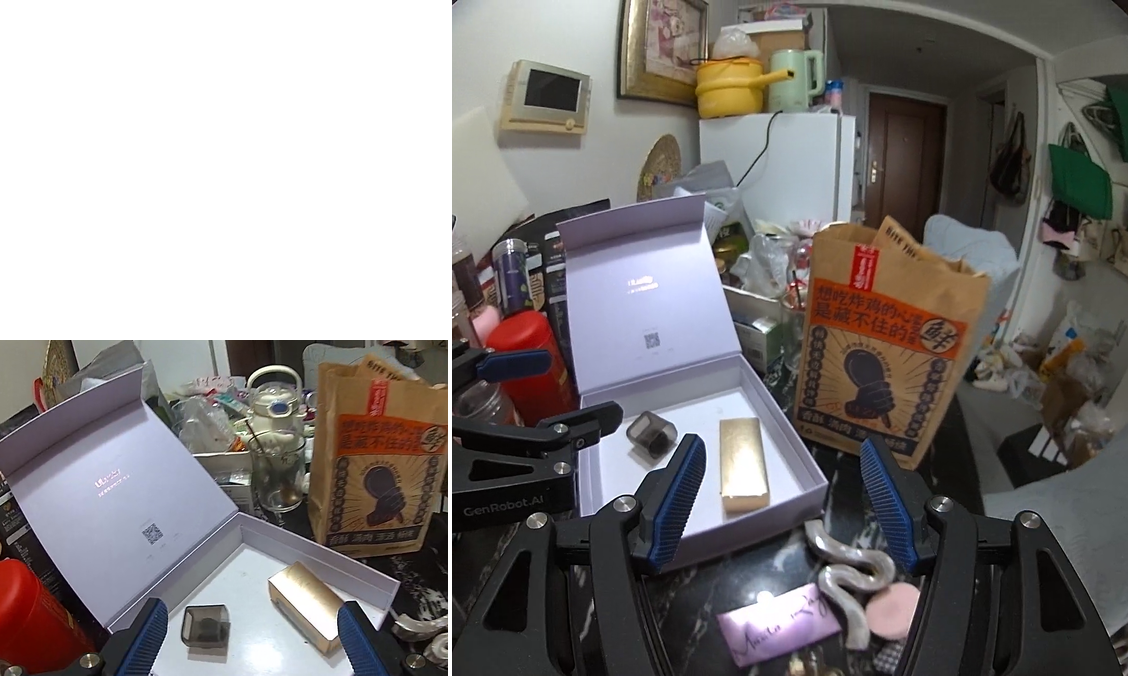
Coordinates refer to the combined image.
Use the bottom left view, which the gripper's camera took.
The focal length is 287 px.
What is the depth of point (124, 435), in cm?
33.7
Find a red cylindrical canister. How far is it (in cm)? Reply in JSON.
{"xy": [18, 613], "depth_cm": 18.5}
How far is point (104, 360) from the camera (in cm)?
41.4
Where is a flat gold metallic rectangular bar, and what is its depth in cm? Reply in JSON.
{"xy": [304, 605], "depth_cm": 28.1}
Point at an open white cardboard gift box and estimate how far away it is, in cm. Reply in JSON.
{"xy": [371, 580], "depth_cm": 28.8}
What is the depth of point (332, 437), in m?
0.25
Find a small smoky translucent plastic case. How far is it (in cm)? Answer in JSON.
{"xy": [206, 626], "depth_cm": 27.9}
